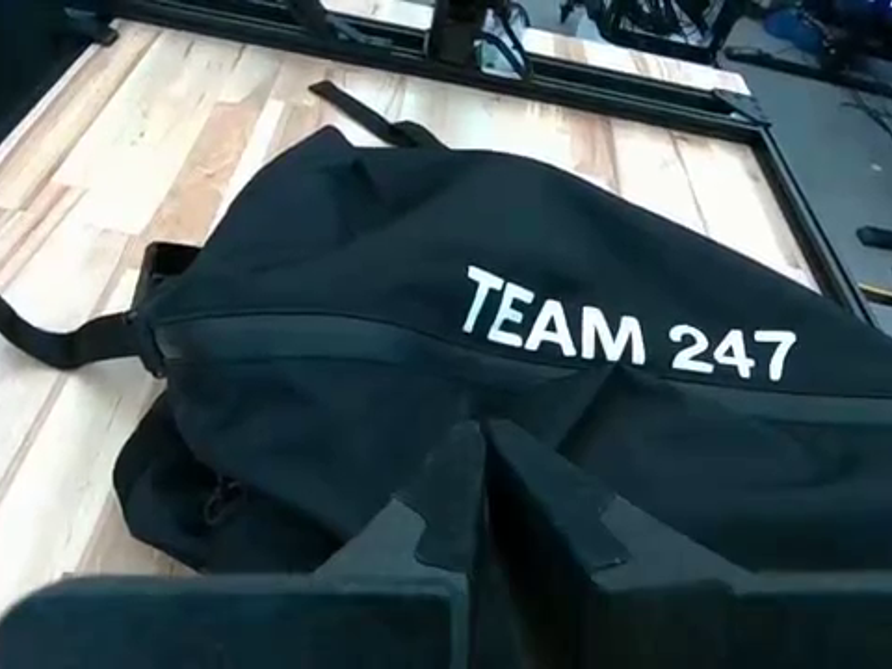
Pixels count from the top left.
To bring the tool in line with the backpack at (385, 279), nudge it left.
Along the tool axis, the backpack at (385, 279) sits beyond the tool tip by 16 cm.
